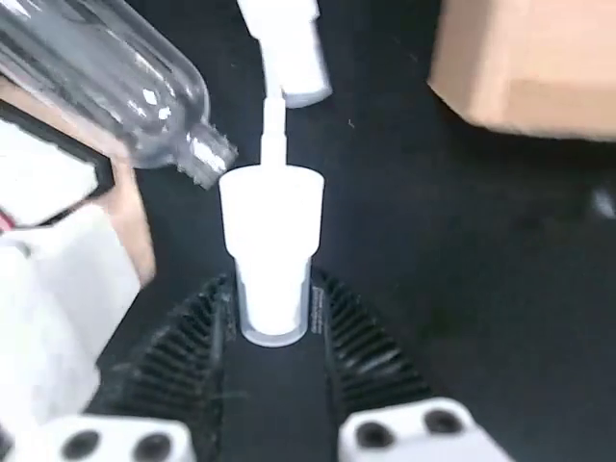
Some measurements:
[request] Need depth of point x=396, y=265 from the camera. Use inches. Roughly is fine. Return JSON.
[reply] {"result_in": 8}
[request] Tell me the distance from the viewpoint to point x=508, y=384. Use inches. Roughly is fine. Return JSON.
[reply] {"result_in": 9}
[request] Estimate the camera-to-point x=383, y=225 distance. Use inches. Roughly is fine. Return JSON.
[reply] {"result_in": 7}
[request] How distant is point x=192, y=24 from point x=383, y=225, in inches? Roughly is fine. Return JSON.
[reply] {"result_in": 4}
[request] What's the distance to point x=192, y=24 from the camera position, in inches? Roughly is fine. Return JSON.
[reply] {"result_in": 6}
